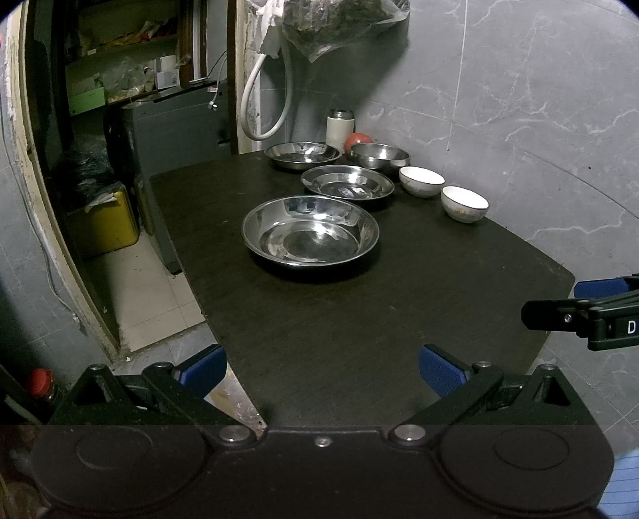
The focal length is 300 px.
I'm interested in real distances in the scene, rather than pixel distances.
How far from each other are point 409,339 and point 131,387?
23.8 centimetres

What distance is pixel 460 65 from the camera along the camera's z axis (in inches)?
15.78

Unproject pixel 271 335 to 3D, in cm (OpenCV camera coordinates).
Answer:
(-4.7, 5.8, 26.4)

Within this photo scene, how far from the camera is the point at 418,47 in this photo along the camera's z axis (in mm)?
447

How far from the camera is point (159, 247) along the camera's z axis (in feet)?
4.363

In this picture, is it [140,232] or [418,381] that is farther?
[140,232]

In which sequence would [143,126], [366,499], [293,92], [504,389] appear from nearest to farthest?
[366,499], [504,389], [293,92], [143,126]

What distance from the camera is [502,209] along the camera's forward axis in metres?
0.460

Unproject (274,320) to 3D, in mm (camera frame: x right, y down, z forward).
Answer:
(-46, 46, 278)

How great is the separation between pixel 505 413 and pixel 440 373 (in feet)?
0.192

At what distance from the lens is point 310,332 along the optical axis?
27.0 centimetres

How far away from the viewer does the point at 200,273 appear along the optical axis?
325 mm

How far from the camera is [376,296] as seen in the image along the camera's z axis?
1.023ft

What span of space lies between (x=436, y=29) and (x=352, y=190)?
0.375 metres

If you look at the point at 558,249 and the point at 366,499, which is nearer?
the point at 366,499

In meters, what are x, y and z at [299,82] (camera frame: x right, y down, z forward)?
(-0.074, -0.586, 0.788)

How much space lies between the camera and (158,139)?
0.994m

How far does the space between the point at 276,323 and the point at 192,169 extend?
0.493 meters

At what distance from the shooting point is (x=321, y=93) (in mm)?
732

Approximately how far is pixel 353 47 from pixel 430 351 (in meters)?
0.725

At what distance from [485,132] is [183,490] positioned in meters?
0.575

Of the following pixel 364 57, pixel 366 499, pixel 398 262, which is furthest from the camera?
pixel 364 57

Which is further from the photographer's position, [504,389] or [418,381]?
[418,381]
